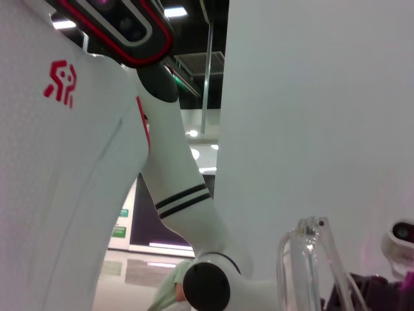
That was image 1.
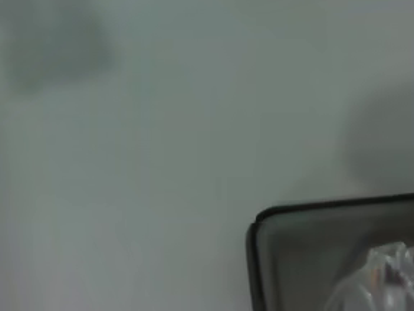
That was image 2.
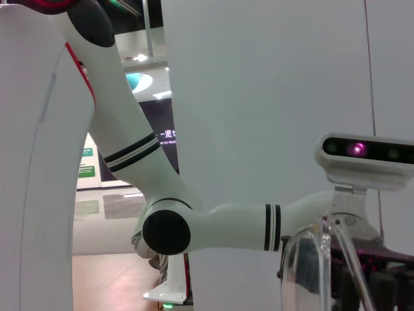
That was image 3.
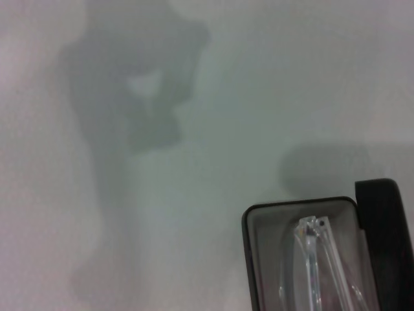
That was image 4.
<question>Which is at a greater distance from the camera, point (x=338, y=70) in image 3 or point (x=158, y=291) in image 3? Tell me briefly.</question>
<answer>Looks like point (x=158, y=291) in image 3.</answer>
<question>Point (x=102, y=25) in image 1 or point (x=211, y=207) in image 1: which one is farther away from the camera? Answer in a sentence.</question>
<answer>Point (x=211, y=207) in image 1 is further.</answer>
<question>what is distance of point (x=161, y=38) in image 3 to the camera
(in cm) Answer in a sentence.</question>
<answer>It's about 345.5 cm away.</answer>
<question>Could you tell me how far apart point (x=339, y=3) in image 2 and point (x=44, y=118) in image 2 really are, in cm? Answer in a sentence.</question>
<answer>They're about 10.0 cm apart.</answer>
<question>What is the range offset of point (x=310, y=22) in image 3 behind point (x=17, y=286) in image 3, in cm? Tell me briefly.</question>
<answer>46.1 cm.</answer>
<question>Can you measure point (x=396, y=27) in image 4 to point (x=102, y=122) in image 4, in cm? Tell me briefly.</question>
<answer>21.9 cm</answer>
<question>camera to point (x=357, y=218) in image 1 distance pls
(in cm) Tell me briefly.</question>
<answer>71.6 cm.</answer>
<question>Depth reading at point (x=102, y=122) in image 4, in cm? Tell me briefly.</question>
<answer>Somewhere near 25.0 cm.</answer>
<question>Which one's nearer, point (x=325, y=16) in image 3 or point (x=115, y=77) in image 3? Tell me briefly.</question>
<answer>Point (x=115, y=77) in image 3, by the look of it.</answer>
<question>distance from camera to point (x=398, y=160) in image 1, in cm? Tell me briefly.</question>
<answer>Around 71.3 cm.</answer>
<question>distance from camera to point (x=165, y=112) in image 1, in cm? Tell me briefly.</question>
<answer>Around 47.1 cm.</answer>
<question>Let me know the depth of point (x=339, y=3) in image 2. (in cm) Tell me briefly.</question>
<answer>Depth: 27.7 cm.</answer>
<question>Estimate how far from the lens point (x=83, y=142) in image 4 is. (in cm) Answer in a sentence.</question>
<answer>That's 24.6 cm.</answer>
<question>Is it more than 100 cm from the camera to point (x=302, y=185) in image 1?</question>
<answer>No</answer>
